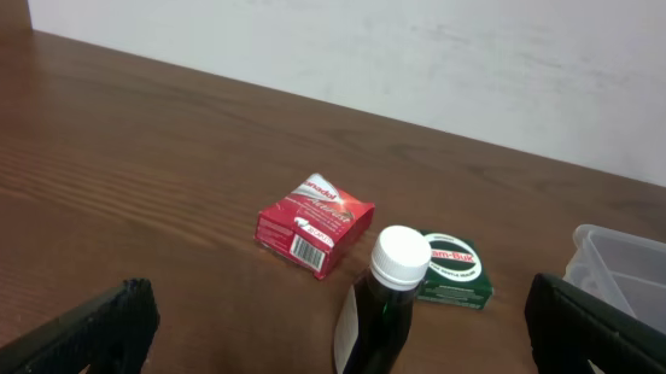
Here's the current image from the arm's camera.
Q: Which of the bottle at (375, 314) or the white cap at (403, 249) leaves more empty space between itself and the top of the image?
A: the bottle
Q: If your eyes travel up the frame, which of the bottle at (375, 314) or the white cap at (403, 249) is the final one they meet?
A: the white cap
